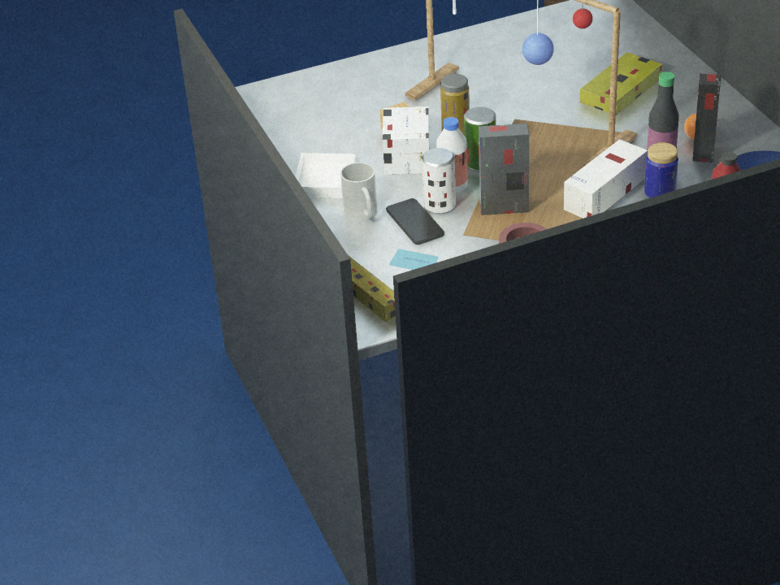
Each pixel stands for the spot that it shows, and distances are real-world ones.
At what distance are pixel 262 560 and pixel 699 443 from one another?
1064 millimetres

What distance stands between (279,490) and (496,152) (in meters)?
1.058

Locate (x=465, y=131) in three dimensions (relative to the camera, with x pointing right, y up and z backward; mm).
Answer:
(157, 334, -3298)

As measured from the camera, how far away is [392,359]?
406.0cm

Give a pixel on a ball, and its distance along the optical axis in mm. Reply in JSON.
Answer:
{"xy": [538, 49], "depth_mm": 3319}

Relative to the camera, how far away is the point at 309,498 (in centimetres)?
363.3

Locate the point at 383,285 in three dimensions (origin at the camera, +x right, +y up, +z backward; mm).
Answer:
(-12, 13, -3003)

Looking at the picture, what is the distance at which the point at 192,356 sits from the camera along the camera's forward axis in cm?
410.9

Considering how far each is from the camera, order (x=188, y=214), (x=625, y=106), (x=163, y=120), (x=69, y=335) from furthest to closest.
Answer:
1. (x=163, y=120)
2. (x=188, y=214)
3. (x=69, y=335)
4. (x=625, y=106)

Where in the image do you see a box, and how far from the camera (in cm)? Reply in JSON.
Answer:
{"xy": [706, 117], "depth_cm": 326.1}

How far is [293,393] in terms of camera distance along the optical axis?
345.9cm

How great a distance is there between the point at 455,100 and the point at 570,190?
13.89 inches

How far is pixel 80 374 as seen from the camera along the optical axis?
13.373 ft

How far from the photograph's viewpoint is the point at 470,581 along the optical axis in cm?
300.8

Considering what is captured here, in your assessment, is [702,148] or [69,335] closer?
[702,148]

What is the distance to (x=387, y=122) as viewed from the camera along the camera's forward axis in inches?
131.75

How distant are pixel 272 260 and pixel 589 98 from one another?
805mm

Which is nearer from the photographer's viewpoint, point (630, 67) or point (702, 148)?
point (702, 148)

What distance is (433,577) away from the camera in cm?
295.7
